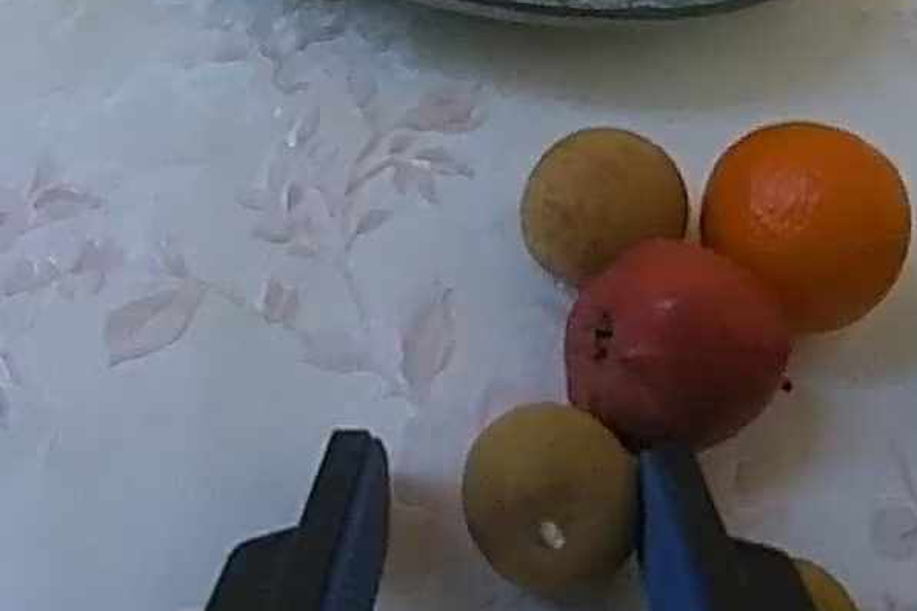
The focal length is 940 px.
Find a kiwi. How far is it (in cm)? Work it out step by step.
Position in the image: (545, 473)
Endpoints: (550, 405), (550, 596)
Span in the image = 596 - 405 = 191 px
True span: about 2.4 cm
Distance = focal length * true span / span in the image = 940 * 2.4 / 191 = 11.8 cm
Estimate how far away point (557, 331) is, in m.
0.147
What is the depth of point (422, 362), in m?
0.140
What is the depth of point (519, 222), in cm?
15.9
